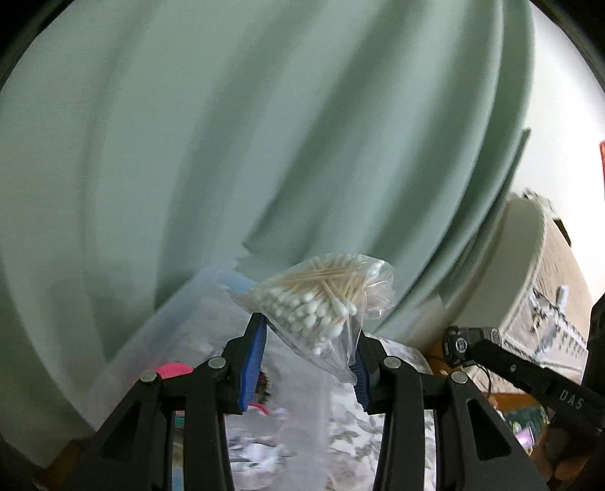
closest between point (211, 186) and the translucent container at pixel (166, 332) ... The translucent container at pixel (166, 332).
point (182, 85) depth from viewpoint ... 17.8 centimetres.
point (425, 337) camera distance ... 60.8 centimetres.
lens-to-point (199, 349) distance ... 37.3 centimetres.
depth diff point (117, 184) - point (182, 395) ... 11.6 centimetres.
point (320, 349) depth value ... 9.4 centimetres.
dist the translucent container at pixel (166, 332) to point (211, 186) ... 25.5 centimetres.
Distance (point (199, 349), point (320, 349)) ... 36.3 centimetres.
